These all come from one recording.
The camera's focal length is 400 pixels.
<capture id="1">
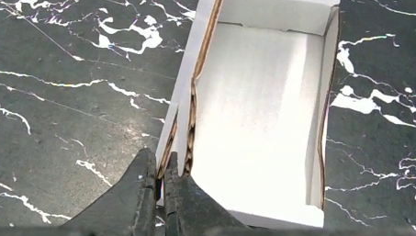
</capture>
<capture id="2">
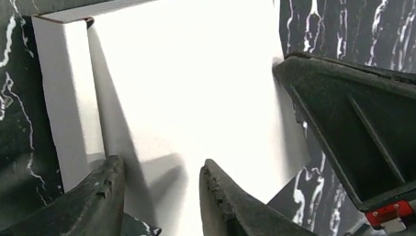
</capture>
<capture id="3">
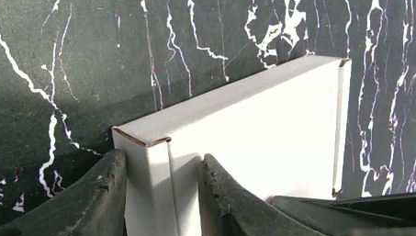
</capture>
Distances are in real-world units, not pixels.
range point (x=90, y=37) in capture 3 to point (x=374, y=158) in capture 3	287 mm.
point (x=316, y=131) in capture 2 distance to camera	208 mm.
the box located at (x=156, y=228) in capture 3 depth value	145 mm.
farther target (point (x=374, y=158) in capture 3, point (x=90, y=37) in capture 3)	Point (x=374, y=158) in capture 3.
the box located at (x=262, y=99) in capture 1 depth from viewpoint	242 mm.
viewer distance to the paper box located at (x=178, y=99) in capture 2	156 mm.
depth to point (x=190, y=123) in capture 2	161 mm.
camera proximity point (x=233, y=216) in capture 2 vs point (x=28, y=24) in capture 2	Point (x=233, y=216) in capture 2.
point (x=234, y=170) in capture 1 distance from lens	220 mm.
